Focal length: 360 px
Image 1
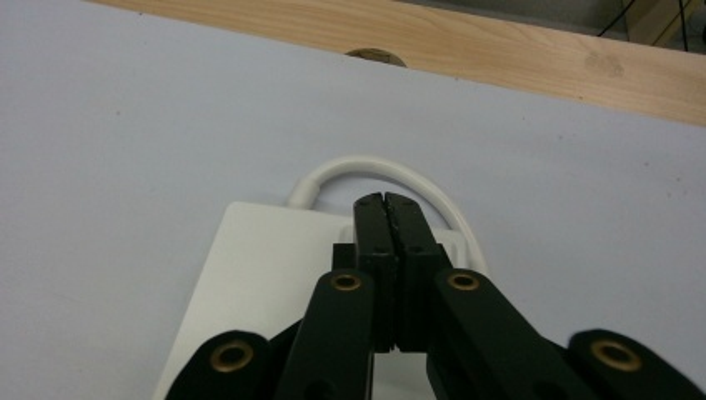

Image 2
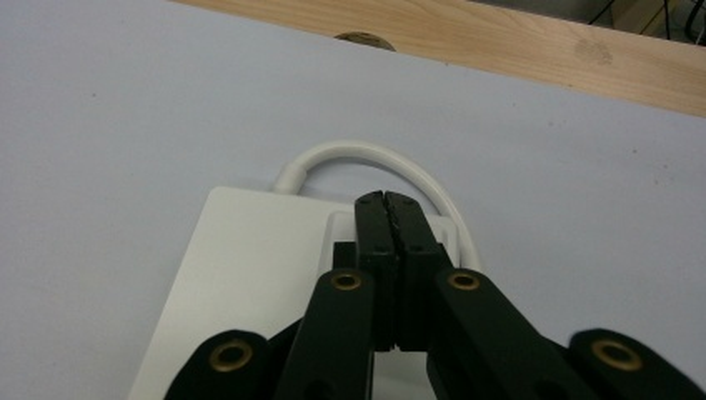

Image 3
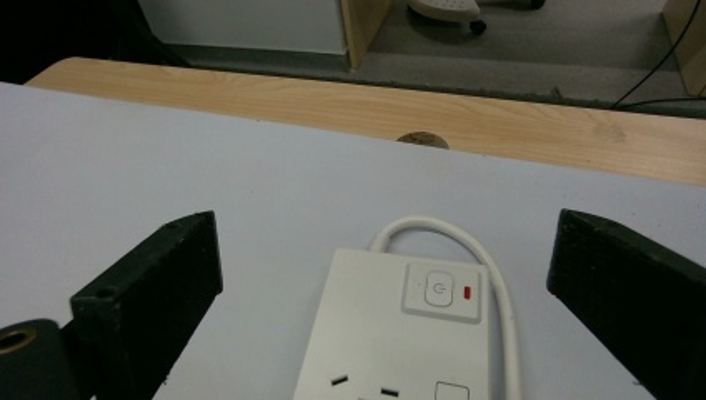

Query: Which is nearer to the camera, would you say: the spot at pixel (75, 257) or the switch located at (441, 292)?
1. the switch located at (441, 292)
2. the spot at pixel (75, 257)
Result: 1.
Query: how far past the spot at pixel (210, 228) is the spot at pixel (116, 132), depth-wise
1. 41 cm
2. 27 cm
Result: 2.
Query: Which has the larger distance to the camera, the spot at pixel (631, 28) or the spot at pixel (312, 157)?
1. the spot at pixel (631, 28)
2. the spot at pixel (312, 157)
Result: 1.
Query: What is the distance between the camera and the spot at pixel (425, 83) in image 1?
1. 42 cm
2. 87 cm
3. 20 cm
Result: 3.
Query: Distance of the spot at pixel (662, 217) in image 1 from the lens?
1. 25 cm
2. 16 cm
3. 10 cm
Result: 2.
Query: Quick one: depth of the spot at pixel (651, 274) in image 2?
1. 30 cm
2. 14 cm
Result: 2.
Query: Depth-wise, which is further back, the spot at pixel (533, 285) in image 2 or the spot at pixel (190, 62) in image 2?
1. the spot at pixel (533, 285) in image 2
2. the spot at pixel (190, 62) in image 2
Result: 2.
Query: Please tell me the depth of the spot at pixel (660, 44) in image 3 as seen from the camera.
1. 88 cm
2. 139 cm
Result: 2.
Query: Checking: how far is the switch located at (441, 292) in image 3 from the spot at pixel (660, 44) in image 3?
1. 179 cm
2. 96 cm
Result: 1.
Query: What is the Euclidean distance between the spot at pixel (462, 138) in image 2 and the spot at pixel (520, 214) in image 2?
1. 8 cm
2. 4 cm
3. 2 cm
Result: 2.
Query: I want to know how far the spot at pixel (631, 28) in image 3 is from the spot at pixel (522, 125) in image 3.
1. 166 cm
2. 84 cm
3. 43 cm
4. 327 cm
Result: 1.
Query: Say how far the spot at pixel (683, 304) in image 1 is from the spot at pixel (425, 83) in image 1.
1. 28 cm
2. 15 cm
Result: 2.
